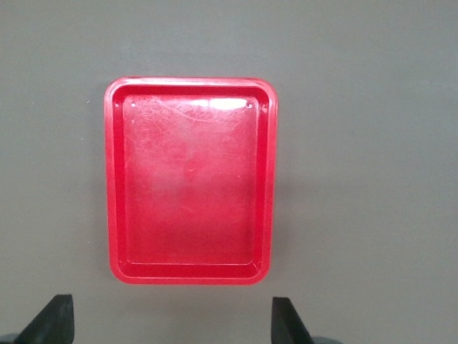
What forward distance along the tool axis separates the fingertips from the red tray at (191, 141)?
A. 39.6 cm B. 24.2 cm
A. 39.6 cm
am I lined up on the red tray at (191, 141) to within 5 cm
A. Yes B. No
B. No
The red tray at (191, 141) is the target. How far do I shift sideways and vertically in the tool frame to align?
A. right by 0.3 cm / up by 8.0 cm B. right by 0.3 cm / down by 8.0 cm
A. right by 0.3 cm / up by 8.0 cm
